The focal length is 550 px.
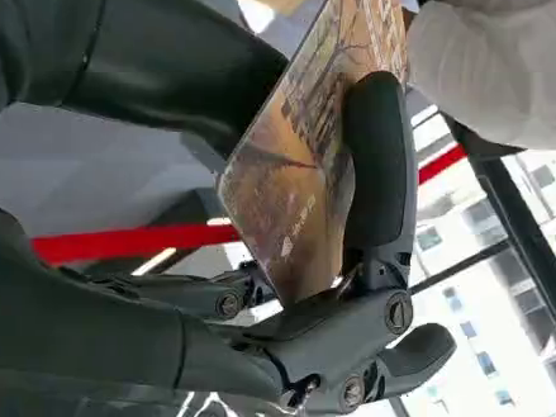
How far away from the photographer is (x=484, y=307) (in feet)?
12.081

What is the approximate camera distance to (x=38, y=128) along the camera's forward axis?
7.553ft

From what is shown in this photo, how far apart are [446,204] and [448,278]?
0.540m

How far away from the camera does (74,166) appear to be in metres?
2.756

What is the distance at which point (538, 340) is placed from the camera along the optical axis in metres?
3.432

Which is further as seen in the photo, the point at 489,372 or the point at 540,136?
the point at 489,372

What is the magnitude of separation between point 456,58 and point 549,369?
129.79 inches

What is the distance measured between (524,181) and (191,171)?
7.134 ft

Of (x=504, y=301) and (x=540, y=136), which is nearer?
(x=540, y=136)

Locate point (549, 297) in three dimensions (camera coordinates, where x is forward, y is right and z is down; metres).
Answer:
(3.255, 1.709, 0.563)

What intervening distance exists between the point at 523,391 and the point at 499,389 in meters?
0.162

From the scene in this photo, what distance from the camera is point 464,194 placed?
3848 millimetres

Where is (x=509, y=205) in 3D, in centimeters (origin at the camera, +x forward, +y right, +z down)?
(345.5, 153.8, -1.6)

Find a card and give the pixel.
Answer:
[313, 143]

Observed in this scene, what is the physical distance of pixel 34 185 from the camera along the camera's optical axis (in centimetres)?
276.5

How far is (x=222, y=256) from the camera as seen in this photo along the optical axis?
12.672ft

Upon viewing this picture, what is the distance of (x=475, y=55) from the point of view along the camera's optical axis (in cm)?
74.3
